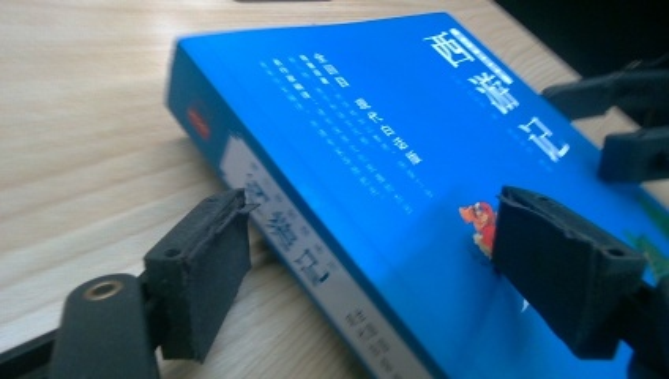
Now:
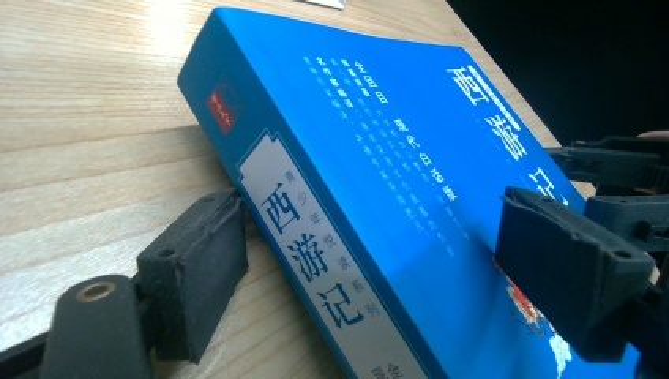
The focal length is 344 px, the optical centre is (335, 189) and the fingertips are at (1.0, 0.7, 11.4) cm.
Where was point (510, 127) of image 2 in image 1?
[499, 81]
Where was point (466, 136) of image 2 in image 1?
[442, 101]
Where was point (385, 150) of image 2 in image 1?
[342, 130]
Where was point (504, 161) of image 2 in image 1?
[488, 118]
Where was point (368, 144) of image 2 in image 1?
[324, 127]
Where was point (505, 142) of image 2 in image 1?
[492, 98]
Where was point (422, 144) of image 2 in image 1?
[385, 117]
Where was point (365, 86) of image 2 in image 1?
[324, 74]
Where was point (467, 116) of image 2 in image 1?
[447, 80]
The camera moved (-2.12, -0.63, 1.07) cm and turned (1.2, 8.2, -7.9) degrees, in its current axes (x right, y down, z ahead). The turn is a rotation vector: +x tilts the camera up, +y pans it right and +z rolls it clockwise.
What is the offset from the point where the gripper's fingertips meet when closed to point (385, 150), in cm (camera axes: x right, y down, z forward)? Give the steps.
Match in image 1: (342, 130)
Lens distortion: small
Corrected for the turn = (342, 130) rotated by (-1.2, -8.2, 7.9) degrees = (300, 135)
Shift in x = 300 − 385 = -85 px
Pixels from centre = 300 − 335 = -35 px
Depth = (focal length × move right − pixels from centre × move ahead) ÷ shift = (344 × (-2.12) − (-35) × 1.07) ÷ (-85) = (-729.28 − (-37.45)) ÷ (-85) = -691.83 ÷ (-85) = 8.1 cm
Right of the camera = (x − centre x) × depth ÷ focal length = (385 − 335) × 8.1 ÷ 344 = 1.2 cm
Down from the camera = (y − centre y) × depth ÷ focal length = (150 − 189) × 8.1 ÷ 344 = -0.9 cm
Offset = (right, down, depth) − fingertips = (1.2, -0.9, 8.1) − (1.0, 0.7, 11.4) = (0.2, -1.6, -3.3) cm
Between the fingers? no
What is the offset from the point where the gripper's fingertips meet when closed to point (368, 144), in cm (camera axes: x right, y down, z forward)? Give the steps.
Match in image 1: (324, 127)
Lens distortion: small
Corrected for the turn = (324, 127) rotated by (-1.2, -8.2, 7.9) degrees = (283, 129)
Shift in x = 283 − 368 = -85 px
Pixels from centre = 283 − 335 = -52 px
Depth = (focal length × move right − pixels from centre × move ahead) ÷ shift = (344 × (-2.12) − (-52) × 1.07) ÷ (-85) = (-729.28 − (-55.64)) ÷ (-85) = -673.64 ÷ (-85) = 7.9 cm
Right of the camera = (x − centre x) × depth ÷ focal length = (368 − 335) × 7.9 ÷ 344 = 0.8 cm
Down from the camera = (y − centre y) × depth ÷ focal length = (144 − 189) × 7.9 ÷ 344 = -1.0 cm
Offset = (right, down, depth) − fingertips = (0.8, -1.0, 7.9) − (1.0, 0.7, 11.4) = (-0.2, -1.7, -3.5) cm
Between the fingers? no
